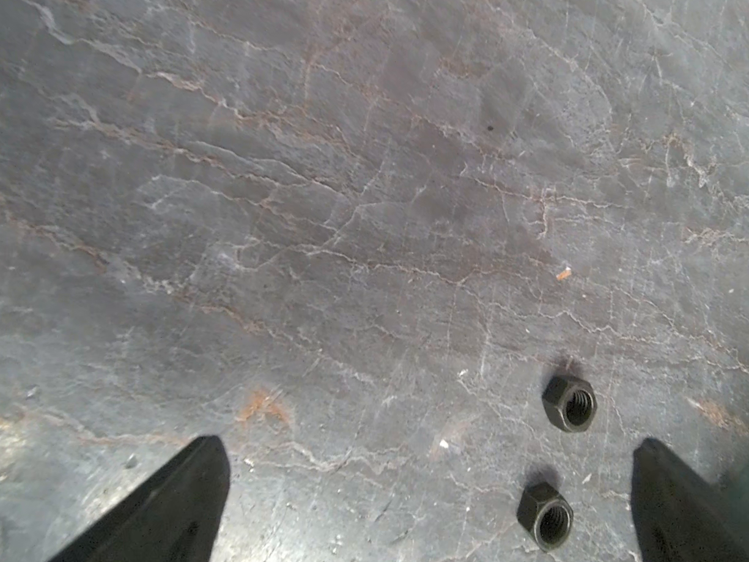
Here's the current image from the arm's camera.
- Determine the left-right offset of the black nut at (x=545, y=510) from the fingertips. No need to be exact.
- right by 5 cm
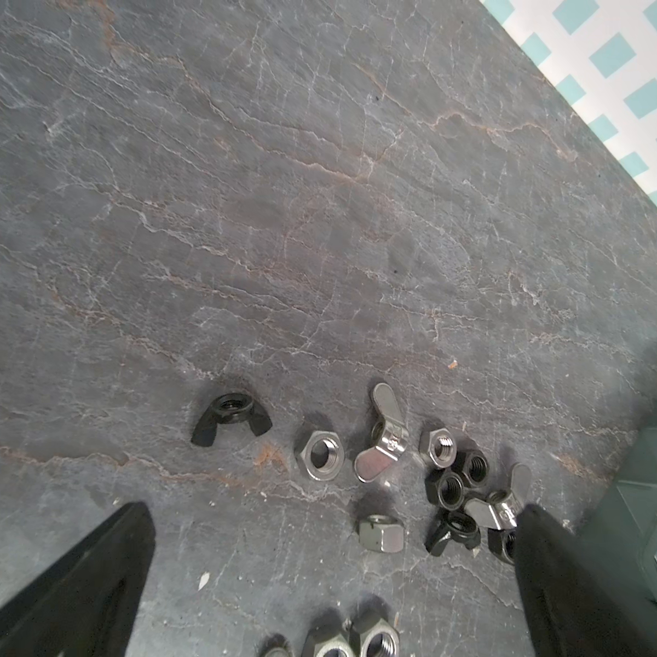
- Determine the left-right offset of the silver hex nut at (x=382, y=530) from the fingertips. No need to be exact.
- right by 3 cm
